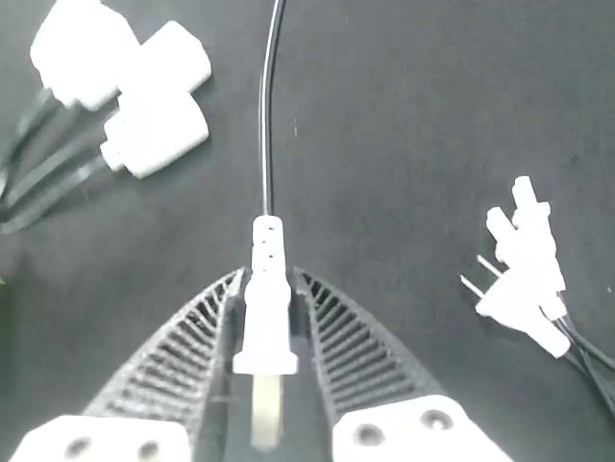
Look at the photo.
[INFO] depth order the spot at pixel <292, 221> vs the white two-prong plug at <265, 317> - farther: spot at pixel <292, 221>
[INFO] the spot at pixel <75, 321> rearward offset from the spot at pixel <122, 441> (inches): 6.0
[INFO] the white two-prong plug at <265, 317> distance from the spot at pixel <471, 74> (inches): 7.9
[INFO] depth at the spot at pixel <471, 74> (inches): 9.7
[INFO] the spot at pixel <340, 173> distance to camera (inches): 9.2
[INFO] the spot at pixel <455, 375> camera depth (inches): 7.7
